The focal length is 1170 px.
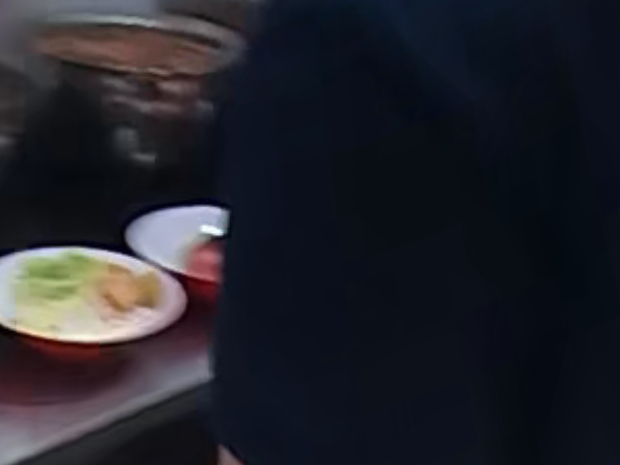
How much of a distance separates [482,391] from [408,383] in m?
0.040

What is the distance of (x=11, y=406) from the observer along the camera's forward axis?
1.094 m

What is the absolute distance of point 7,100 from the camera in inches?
53.98

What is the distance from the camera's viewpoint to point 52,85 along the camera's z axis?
1.412 metres

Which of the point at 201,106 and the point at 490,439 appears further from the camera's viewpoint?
the point at 201,106

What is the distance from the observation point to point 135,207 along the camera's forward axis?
1.357m

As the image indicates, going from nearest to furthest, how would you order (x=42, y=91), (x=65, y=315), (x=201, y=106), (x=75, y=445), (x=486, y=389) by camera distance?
(x=486, y=389)
(x=75, y=445)
(x=65, y=315)
(x=42, y=91)
(x=201, y=106)

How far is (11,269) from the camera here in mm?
1199

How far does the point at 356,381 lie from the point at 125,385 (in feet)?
1.855

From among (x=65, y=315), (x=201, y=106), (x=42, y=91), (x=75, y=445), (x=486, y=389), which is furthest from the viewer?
(x=201, y=106)

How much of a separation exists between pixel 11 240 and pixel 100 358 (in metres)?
0.214

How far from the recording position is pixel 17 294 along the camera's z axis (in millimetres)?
1200

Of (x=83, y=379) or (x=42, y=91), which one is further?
(x=42, y=91)

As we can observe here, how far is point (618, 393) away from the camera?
61.0cm

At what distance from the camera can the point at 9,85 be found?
1.351 m

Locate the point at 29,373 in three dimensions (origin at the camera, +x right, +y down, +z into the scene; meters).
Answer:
(-0.258, 0.130, 1.090)

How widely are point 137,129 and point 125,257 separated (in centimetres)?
32.9

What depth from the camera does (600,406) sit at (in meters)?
0.612

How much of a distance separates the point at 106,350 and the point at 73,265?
0.161 m

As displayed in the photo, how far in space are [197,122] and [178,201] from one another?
0.219 m

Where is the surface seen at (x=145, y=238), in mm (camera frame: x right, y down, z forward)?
(-196, 7, 1403)

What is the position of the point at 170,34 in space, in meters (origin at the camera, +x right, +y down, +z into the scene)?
(-0.198, -0.282, 1.664)

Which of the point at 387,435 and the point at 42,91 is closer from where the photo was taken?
the point at 387,435
